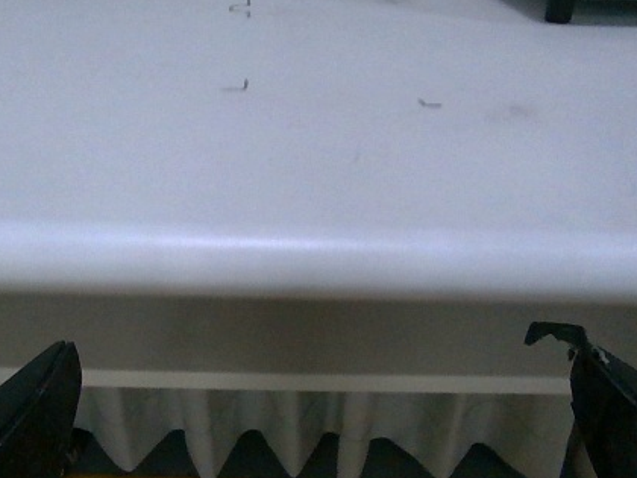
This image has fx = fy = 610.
Q1. Point (140, 0) from point (261, 113), distance?
(a) 20.4in
(b) 10.2in
A1. (b)

Q2. Tell me the distance from the viewpoint to point (343, 141).
(a) 12.1in
(b) 8.3in
A2. (a)

Q3. Work out how far point (261, 113) is from the camera's viewpoint.
(a) 8.3in
(b) 13.1in
A3. (b)

Q4. What's the camera depth reading for point (140, 0)?
(a) 43.3in
(b) 20.1in
A4. (b)

Q5. Between point (492, 99) and point (175, 134), what's closest to the camera?
(a) point (492, 99)
(b) point (175, 134)
A5. (b)

Q6. Straight-line distance, point (593, 437) to point (175, 134)?
(a) 44.2in
(b) 20.8in
(c) 9.8in
A6. (c)

Q7. Is distance camera to point (298, 119) smaller than 20in?
(a) No
(b) Yes
A7. (b)

Q8. how far between point (343, 141) and point (492, 99)
(a) 1.0in
(b) 4.4in
(c) 0.5in
(d) 2.1in
A8. (b)

